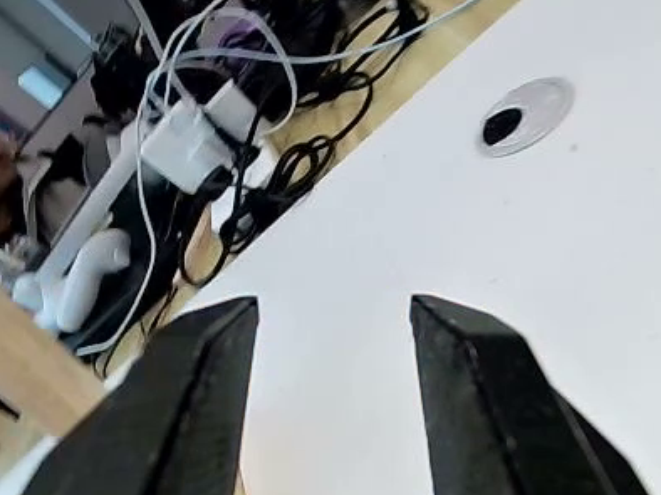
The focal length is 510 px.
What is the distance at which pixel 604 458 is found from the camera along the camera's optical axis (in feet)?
0.19

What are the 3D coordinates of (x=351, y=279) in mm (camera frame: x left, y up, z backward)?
(-13, -21, -323)

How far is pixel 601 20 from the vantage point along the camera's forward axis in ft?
1.01

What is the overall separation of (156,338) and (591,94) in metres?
0.27

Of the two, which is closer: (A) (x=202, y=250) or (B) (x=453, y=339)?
(B) (x=453, y=339)

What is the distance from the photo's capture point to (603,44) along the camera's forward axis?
0.29 meters

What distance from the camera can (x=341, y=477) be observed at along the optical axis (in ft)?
0.77

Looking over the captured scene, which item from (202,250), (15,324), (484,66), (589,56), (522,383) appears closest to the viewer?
(522,383)

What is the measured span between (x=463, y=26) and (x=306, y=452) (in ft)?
1.21

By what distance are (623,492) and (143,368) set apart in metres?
0.06

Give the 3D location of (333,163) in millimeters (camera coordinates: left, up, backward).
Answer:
(-2, 76, -468)

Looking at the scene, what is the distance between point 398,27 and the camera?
1.715ft

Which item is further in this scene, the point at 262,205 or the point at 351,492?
the point at 262,205

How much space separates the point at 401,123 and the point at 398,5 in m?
0.20

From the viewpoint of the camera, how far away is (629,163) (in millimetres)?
231

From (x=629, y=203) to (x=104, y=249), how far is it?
22.93 inches

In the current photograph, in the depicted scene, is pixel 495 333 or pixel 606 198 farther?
pixel 606 198

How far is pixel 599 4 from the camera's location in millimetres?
316

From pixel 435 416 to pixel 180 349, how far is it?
4.4 centimetres

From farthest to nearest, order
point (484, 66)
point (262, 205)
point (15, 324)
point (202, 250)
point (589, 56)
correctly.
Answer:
point (202, 250), point (262, 205), point (484, 66), point (589, 56), point (15, 324)

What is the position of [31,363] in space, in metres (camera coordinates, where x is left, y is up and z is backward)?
(0.120, -0.047, -0.202)

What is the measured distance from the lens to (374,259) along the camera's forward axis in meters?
0.32

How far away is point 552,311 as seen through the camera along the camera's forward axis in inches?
8.33
